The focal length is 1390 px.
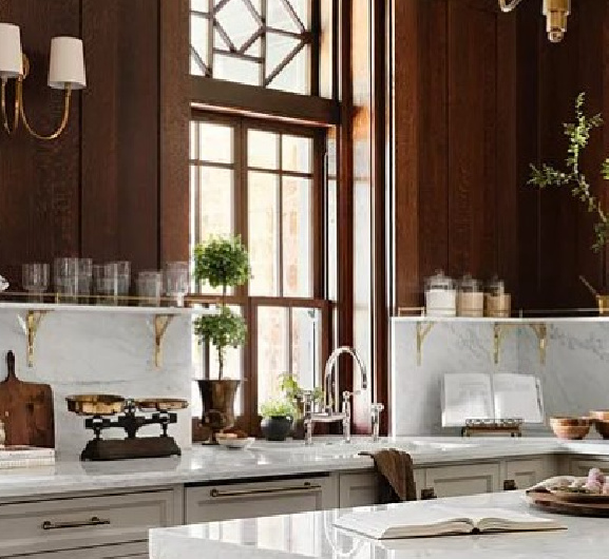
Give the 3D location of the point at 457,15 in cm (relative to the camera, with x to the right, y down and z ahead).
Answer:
(71, -122, 645)

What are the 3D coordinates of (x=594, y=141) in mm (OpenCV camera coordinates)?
(1346, -637, 6452)

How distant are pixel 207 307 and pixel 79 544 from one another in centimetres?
159

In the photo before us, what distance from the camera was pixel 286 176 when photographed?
6142 mm

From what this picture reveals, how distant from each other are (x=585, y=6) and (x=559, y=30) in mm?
3196

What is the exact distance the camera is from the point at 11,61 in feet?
15.3

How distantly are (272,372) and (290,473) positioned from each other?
1.30 m

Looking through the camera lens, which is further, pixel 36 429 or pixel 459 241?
pixel 459 241

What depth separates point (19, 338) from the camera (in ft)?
15.9

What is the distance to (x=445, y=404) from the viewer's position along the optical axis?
613 cm

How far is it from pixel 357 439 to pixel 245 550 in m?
3.13

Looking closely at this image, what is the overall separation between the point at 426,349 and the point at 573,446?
0.88 meters

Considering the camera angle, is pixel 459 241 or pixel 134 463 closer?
pixel 134 463

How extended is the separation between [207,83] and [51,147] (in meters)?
0.93

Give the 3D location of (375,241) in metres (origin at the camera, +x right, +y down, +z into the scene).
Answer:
(0.31, -0.17, 6.10)

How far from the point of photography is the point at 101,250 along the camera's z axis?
5066 millimetres

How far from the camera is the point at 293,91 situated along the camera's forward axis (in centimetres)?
617

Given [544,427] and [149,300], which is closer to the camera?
[149,300]

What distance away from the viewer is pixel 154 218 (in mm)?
5223

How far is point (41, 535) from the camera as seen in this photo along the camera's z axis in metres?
4.05

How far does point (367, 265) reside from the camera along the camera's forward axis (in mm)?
6101
